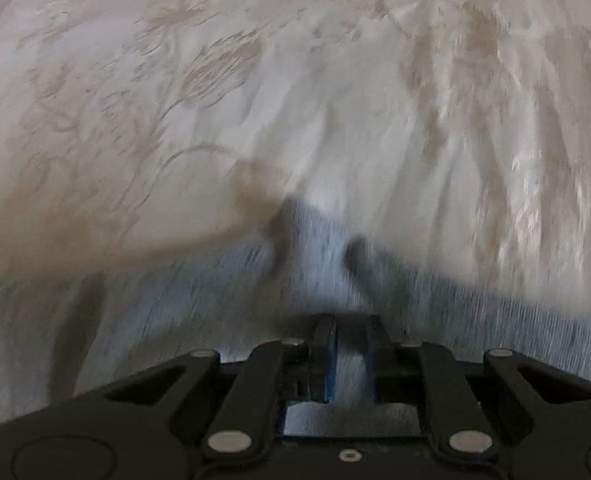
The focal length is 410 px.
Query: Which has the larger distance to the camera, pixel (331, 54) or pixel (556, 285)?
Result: pixel (331, 54)
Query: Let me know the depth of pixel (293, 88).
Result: roughly 0.204 meters
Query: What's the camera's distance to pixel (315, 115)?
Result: roughly 0.196 meters
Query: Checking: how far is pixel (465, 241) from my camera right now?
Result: roughly 0.155 meters
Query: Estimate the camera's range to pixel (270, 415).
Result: roughly 0.068 meters
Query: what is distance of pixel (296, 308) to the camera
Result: roughly 0.149 meters
